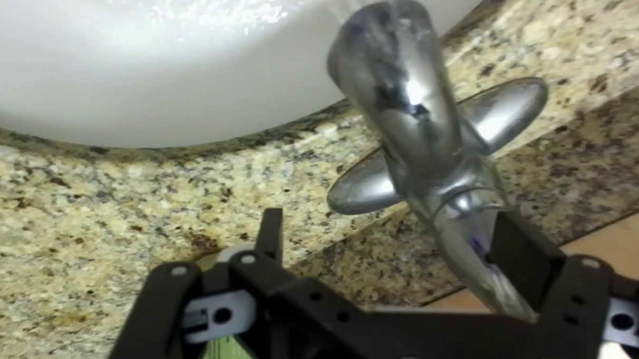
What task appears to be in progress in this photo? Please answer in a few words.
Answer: Operating a faucet
How far away from the viewer does the faucet at (433, 156) sit? I need it in metres. Digits only.
Answer: 0.170
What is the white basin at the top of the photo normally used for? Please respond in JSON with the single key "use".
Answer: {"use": "washing hands and holding or draining water"}
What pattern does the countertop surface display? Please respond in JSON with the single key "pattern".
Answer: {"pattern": "speckled"}
